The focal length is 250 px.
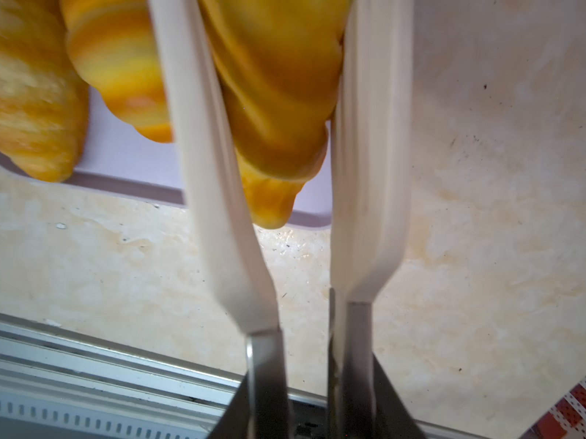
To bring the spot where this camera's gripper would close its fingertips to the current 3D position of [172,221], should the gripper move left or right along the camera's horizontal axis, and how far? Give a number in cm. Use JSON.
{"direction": "left", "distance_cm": 10.4}

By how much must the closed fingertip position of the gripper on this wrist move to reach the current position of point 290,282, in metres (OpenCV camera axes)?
(-0.008, 0.007, 0.136)

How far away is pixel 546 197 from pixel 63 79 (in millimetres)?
358

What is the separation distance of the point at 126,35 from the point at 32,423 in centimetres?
39.8

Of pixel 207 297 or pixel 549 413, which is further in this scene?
pixel 549 413

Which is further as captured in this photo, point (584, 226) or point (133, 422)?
point (133, 422)

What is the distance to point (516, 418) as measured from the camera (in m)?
0.304

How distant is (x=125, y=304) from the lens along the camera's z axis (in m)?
0.243

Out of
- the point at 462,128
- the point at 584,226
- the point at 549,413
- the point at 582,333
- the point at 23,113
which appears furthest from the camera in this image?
the point at 549,413

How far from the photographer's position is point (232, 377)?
10.88 inches

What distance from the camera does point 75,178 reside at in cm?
19.2

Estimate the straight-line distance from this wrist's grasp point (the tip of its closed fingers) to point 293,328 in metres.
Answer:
0.165

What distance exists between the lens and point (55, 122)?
0.159m

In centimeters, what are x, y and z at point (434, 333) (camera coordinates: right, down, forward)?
(15.0, 11.3, 25.2)

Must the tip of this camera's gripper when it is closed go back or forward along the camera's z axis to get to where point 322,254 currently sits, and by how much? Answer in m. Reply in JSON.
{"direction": "forward", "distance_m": 0.124}

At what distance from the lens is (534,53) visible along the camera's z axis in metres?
0.157

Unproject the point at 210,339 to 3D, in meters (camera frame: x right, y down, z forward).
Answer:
(-0.082, 0.113, 0.258)

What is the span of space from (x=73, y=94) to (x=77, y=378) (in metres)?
0.270

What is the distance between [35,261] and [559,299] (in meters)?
0.493

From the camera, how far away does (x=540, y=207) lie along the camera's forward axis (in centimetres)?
19.8

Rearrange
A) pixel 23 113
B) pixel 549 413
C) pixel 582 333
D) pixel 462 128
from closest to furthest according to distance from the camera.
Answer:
pixel 23 113 → pixel 462 128 → pixel 582 333 → pixel 549 413

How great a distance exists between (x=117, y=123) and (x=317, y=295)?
0.204 meters

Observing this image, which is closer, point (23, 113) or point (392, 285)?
point (23, 113)

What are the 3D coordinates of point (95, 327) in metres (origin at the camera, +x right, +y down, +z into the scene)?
(-0.189, 0.097, 0.254)

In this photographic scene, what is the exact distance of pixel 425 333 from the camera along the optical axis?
25.2cm

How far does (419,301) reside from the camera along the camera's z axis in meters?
0.237
